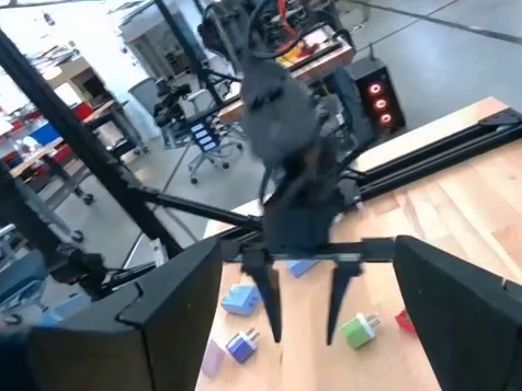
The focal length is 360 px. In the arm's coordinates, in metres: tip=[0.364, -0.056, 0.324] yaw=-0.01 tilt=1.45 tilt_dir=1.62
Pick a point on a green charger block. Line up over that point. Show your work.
Green charger block: at (358, 329)
Going straight down, the gripper lands: below the picture
Gap right in the picture ≈ -0.058 m
Gap up in the picture ≈ 0.224 m
Picture right, in the arm's axes = (cos(yaw), sin(yaw)) = (cos(-0.01), sin(-0.01)) = (1.000, -0.010)
Picture up, in the arm's axes = (-sin(yaw), cos(yaw)) = (0.010, 1.000)
Move = gap right × picture right + gap up × picture up = -0.058 × (1.000, -0.010) + 0.224 × (0.010, 1.000) = (-0.056, 0.225) m
New position = tip + move = (0.364, -0.056) + (-0.056, 0.225) = (0.308, 0.169) m
Length of the move = √((-0.056)² + 0.225²) = 0.232 m
Lined up to begin with (within 0.02 m)? 0.232 ≥ 0.02, so no
